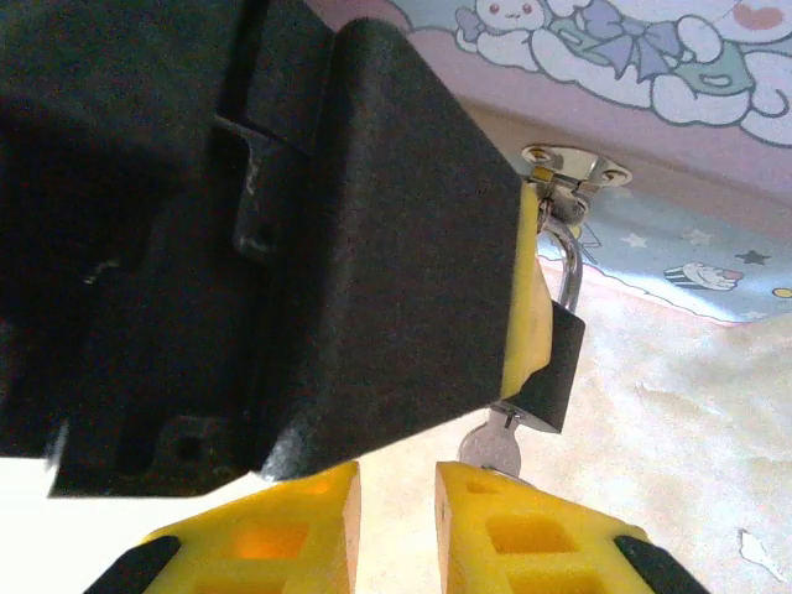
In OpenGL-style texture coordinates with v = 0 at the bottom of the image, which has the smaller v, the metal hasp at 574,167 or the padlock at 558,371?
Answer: the padlock
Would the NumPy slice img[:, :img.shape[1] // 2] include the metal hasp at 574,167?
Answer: no
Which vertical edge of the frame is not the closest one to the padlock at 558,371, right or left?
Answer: left
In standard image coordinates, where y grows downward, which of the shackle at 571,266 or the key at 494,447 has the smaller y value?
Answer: the shackle
